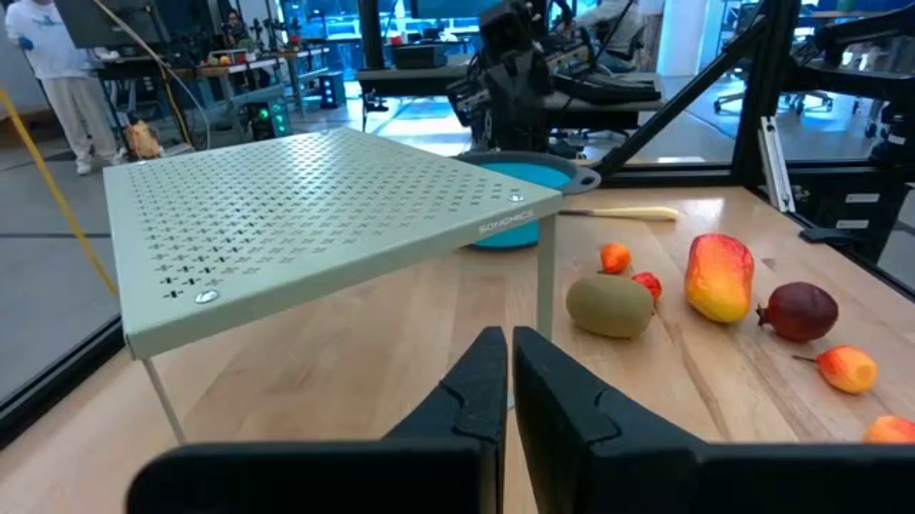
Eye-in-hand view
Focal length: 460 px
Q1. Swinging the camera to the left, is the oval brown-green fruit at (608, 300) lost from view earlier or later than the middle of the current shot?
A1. Earlier

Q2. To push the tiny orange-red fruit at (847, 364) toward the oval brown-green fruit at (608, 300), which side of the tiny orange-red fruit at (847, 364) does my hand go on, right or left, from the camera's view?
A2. Right

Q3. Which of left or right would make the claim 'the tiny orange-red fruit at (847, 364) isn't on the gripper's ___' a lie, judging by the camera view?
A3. Right

